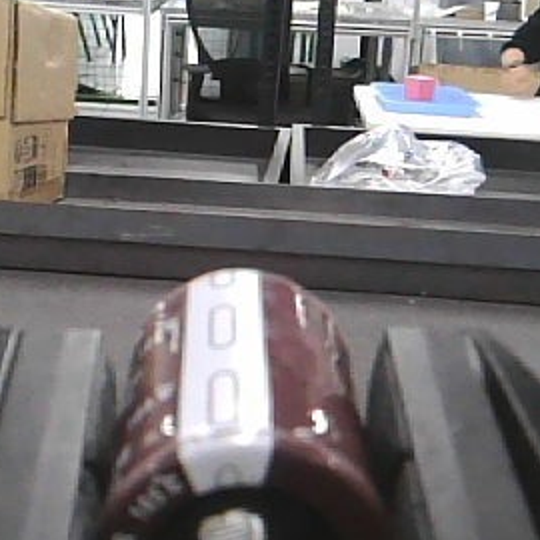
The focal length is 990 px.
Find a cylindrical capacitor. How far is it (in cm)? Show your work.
Location: (245, 513)
Edge pixels: (117, 456), (367, 456)
Apparent size = 367 − 117 = 250 px
Actual size ≈ 2.3 cm
Distance from the camera = focal length × actual size / apparent size = 990 × 2.3 / 250 = 9.1 cm
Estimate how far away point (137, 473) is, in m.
0.089
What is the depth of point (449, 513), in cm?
8.2
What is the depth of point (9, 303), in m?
0.948
